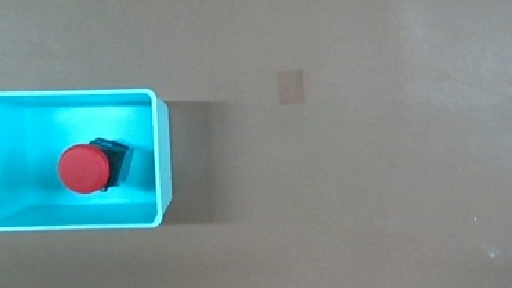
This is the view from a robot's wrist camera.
**Question:** What's the z-distance of the cyan box at (21, 132) from the camera? Reply in plain English.
**Answer:** I'd estimate 0.467 m.

**Question:** Tell me if the red cap at (82, 166) is wider than 0.07 m.
**Answer:** No.

**Question:** Give an estimate of the distance between the cyan box at (21, 132) and the red cap at (82, 166). Reply in plain English.
**Answer:** It comes to 0.106 m.

**Question:** distance camera the red cap at (82, 166)
Reply in plain English.
**Answer:** The red cap at (82, 166) sits about 0.406 m away.

